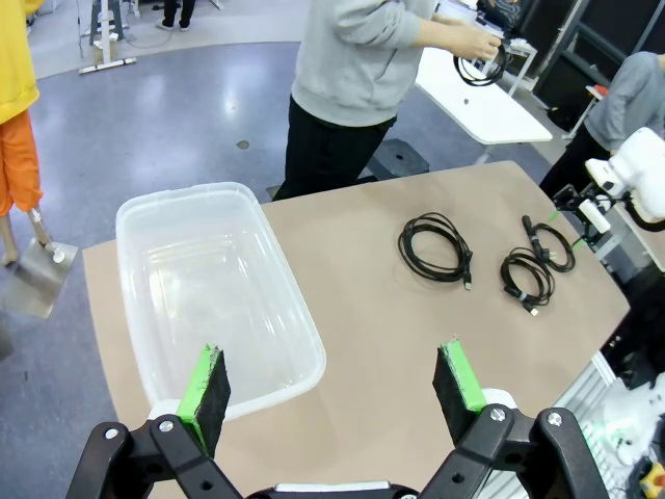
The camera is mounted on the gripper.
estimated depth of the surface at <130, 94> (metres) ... 2.182
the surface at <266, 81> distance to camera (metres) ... 2.656
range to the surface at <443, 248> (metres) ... 0.758
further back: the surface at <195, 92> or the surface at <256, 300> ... surface at <195, 92>
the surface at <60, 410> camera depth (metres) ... 1.004
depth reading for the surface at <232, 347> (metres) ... 0.517
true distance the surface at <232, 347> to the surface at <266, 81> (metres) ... 2.623
